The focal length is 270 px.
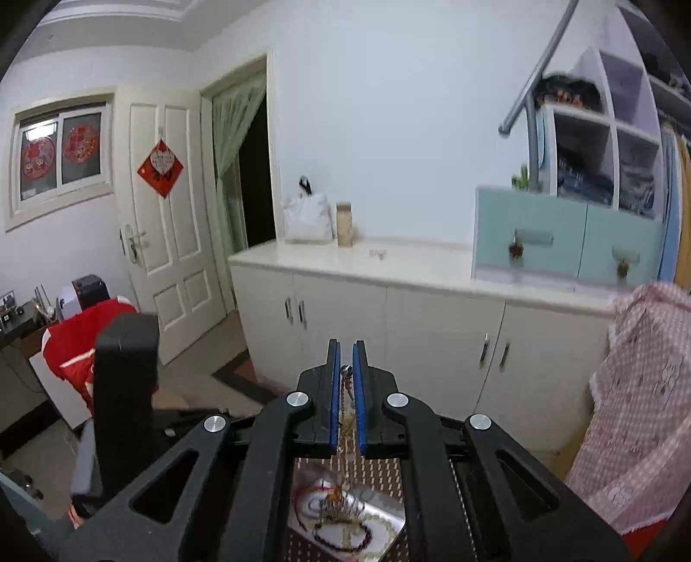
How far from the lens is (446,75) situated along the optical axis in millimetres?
831

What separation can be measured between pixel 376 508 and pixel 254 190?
2.300 m

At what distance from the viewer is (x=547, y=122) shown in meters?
0.502

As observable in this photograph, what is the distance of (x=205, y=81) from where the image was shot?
145.4 centimetres

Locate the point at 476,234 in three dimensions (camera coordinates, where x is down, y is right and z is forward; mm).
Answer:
(-141, 390, 719)

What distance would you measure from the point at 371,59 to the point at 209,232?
1.704 m

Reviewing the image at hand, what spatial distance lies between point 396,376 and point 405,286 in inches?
13.77

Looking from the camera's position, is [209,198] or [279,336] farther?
[209,198]

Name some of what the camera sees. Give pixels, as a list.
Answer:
- tray [389,515]
- thin chain necklace [346,402]

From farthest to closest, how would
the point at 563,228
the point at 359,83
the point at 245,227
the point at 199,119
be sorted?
1. the point at 245,227
2. the point at 199,119
3. the point at 359,83
4. the point at 563,228

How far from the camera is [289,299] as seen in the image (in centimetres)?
103.6

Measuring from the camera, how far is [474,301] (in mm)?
696

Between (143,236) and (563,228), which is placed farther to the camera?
(143,236)

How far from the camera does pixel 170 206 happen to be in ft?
4.980

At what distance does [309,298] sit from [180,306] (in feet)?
4.228

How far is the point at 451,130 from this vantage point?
92.4 cm

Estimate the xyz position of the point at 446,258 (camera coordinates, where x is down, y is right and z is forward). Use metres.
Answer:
(-0.090, 0.386, 0.969)

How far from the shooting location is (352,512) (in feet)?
0.787
